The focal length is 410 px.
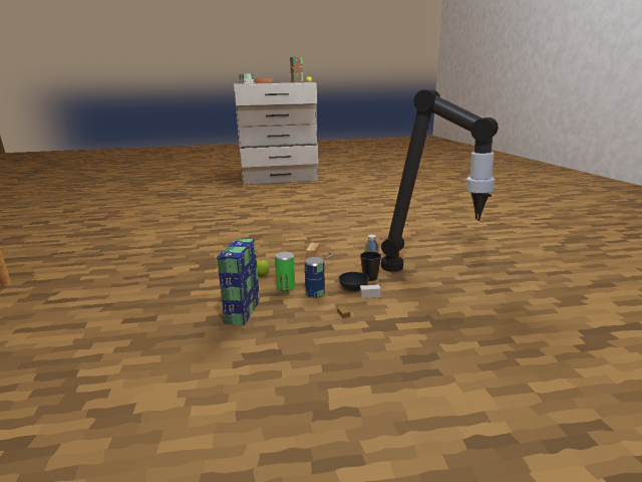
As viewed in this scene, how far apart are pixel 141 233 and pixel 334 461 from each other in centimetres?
162.5

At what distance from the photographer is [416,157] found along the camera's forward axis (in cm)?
135.6

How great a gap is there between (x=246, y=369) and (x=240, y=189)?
2.052m

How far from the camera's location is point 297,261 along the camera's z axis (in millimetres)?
1637

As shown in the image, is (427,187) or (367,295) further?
(427,187)

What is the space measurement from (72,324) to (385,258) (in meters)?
1.061

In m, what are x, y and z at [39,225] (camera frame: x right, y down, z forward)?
(-1.512, -0.084, 2.185)

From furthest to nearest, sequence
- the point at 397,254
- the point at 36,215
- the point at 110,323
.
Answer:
the point at 36,215
the point at 397,254
the point at 110,323

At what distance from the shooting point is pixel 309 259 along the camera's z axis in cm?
133.7

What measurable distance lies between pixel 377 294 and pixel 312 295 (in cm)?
21.4

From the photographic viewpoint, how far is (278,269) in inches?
53.97

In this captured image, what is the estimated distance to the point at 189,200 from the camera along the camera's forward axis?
103.54 inches

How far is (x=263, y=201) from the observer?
2561 millimetres

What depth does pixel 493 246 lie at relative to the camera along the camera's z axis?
174.2 centimetres

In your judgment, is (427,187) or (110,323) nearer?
(110,323)

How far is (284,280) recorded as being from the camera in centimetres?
137.8

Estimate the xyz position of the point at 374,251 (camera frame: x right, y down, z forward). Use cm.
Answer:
(20.1, 3.9, 152.4)

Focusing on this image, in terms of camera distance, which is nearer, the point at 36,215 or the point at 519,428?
the point at 519,428

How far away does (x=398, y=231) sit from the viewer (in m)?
1.476

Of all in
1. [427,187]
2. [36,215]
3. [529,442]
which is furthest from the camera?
[427,187]

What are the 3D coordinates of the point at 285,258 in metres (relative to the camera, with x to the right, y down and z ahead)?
(-0.119, 0.058, 1.354)

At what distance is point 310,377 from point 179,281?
734mm

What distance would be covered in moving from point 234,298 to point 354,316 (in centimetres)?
36.1
